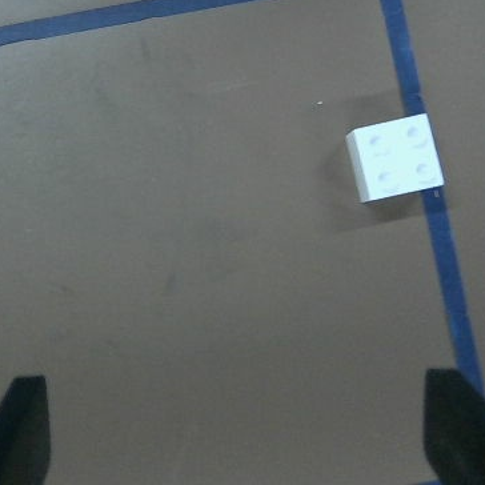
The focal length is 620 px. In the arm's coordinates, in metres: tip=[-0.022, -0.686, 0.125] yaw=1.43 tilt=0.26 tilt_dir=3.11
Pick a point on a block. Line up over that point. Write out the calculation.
Block: at (392, 152)
Going straight down, the gripper lands at: (223, 338)
Gap right in the image ~ 0.074 m
Gap up in the image ~ 0.080 m
Image right, in the arm's axes = (cos(yaw), sin(yaw)) = (cos(1.43), sin(1.43)) = (0.140, 0.990)
Image up, in the arm's axes = (-sin(yaw), cos(yaw)) = (-0.990, 0.140)
Move = gap right * image right + gap up * image up = 0.074 * (0.140, 0.990) + 0.080 * (-0.990, 0.140) = (-0.069, 0.084) m
New position = tip + move = (-0.022, -0.686) + (-0.069, 0.084) = (-0.091, -0.602) m
Length of the move = sqrt((-0.069)**2 + 0.084**2) = 0.109 m
Lined up before moving (within 0.02 m)? 0.109 >= 0.02, so no
